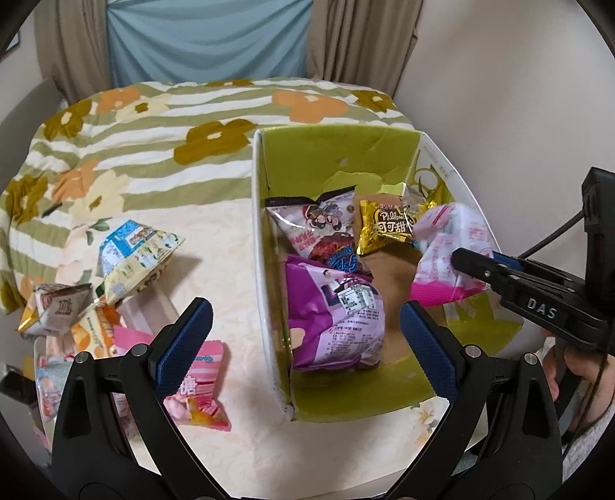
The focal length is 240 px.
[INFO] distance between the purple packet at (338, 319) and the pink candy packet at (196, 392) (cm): 16.6
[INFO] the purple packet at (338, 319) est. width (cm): 8.6
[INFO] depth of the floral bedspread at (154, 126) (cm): 69.1
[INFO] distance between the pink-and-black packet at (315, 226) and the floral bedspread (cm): 84.4
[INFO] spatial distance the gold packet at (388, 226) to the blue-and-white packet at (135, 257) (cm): 30.8
